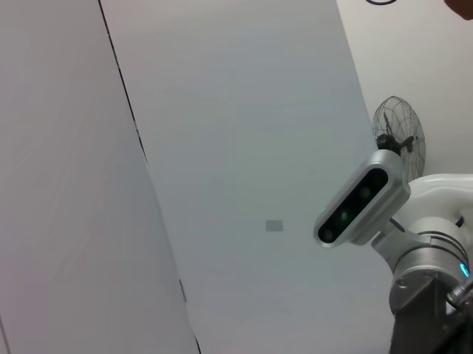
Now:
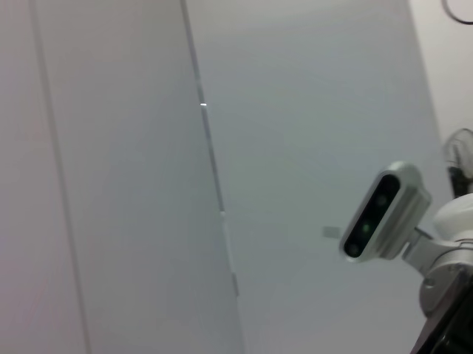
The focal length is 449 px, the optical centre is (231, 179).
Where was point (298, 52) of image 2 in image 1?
[225, 41]
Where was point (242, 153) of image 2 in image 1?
[178, 150]
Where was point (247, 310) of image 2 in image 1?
[198, 310]
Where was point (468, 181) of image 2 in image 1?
[399, 146]
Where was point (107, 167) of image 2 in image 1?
[26, 190]
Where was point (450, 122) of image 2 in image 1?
[379, 91]
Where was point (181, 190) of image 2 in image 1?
[115, 199]
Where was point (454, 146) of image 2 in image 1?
[384, 114]
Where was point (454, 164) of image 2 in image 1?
[384, 131]
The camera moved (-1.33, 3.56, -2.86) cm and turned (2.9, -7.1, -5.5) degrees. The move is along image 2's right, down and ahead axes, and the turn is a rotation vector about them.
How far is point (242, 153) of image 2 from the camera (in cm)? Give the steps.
In image 1: (178, 150)
Lens distortion: small
Corrected for the turn = (178, 150) rotated by (-2.9, 7.1, 5.5) degrees = (236, 171)
Shift in y = 171 - 153 = 18 px
Pixels from centre = 171 - 179 = -8 px
Depth = (focal length * move down - pixels from centre * move ahead) / shift = (449 * 3.56 - (-8) * (-2.86)) / 18 = (1598.44 - 22.88) / 18 = 1575.56 / 18 = 87.5 cm
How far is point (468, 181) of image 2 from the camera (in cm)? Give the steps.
In image 1: (399, 146)
Lens distortion: small
Corrected for the turn = (399, 146) rotated by (-2.9, 7.1, 5.5) degrees = (467, 187)
Shift in y = 187 - 181 = 6 px, too small to triangulate
Depth: about 233.1 cm
